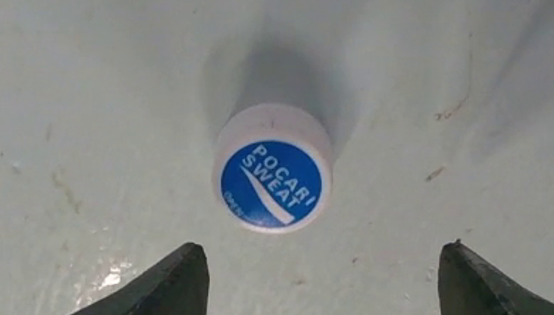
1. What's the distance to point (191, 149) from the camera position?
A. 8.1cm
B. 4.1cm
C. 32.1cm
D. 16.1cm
D.
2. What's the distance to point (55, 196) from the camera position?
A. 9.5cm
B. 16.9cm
B.
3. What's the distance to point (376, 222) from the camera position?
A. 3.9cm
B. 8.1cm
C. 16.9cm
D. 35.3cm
C.
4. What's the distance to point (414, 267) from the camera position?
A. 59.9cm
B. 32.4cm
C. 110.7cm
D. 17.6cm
D.
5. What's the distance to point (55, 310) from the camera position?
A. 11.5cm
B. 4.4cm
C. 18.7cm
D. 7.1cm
C.
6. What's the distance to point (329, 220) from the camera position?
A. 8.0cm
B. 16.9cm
B.
